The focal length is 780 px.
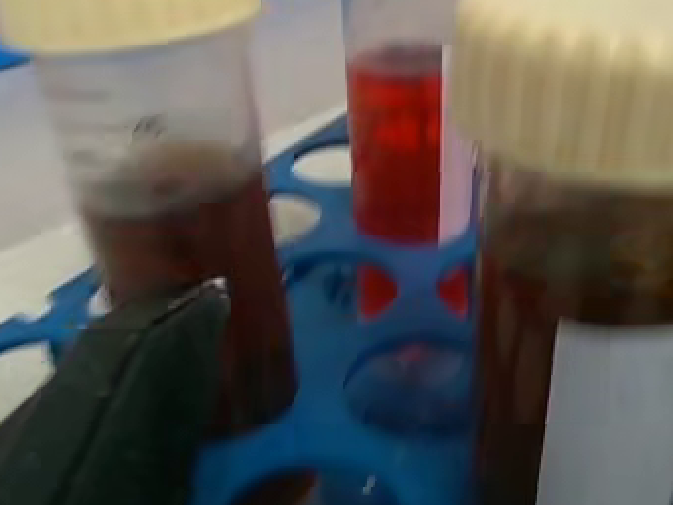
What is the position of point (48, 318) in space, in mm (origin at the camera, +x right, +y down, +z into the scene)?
(-56, 13, 158)

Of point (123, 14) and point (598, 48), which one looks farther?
point (123, 14)

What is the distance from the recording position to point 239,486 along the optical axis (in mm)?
121

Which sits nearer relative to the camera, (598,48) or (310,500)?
(598,48)

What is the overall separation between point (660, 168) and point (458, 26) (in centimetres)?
2.5

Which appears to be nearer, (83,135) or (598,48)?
(598,48)

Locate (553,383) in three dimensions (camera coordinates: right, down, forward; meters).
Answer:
(0.024, 0.014, 0.083)

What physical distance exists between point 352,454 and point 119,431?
61 mm

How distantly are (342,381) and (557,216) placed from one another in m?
0.074

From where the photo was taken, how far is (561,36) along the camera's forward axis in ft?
0.214

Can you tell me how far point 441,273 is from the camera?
0.557ft

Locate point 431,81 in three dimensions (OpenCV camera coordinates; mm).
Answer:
(20, -35, 160)

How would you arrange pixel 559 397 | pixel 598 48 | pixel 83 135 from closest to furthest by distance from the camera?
pixel 598 48 → pixel 559 397 → pixel 83 135

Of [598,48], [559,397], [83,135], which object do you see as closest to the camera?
[598,48]

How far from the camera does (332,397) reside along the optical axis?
0.449 ft

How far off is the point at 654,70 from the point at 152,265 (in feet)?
0.254

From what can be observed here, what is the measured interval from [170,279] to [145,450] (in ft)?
0.149

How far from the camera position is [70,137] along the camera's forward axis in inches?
4.31

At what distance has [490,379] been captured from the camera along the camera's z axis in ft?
0.301

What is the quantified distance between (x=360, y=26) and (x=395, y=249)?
0.050 metres

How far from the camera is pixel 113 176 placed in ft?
0.359

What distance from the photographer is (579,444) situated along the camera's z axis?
0.085m

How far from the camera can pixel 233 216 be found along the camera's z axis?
0.116m
